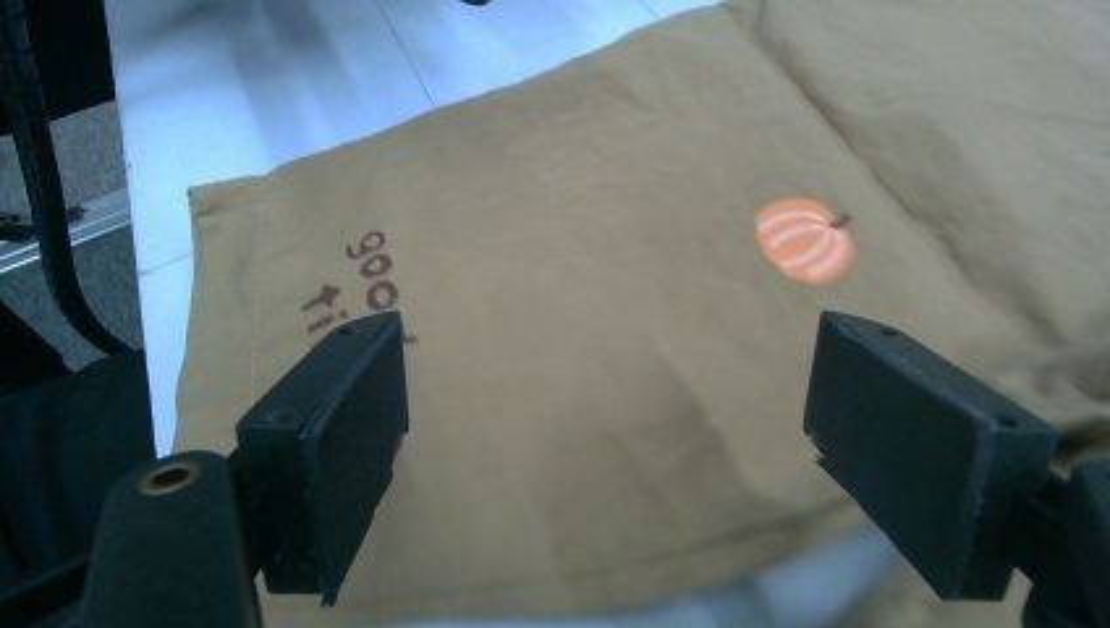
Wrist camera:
Q: will need to grip the pumpkin, how wide is it
Give it in centimetres. Just the number.
A: 2.8
Q: Tell me how far into the scene the cloth sits, measured from the camera. Give it in centimetres. Just the number.
A: 16.5
Q: Give an estimate of the distance between the cloth @ (590, 262) and the lettering @ (386, 296). Give it in centimetres. Just the number.
A: 5.9
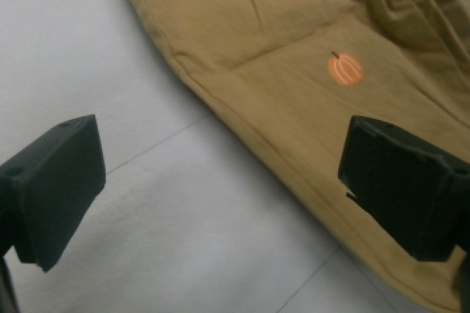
Q: will need to grip the orange pumpkin, how wide is it
Give it in centimetres. Just the number.
A: 2.4
Q: Tell me how far into the scene the orange pumpkin sits, measured from the camera. Give it in centimetres. Just the number.
A: 18.4
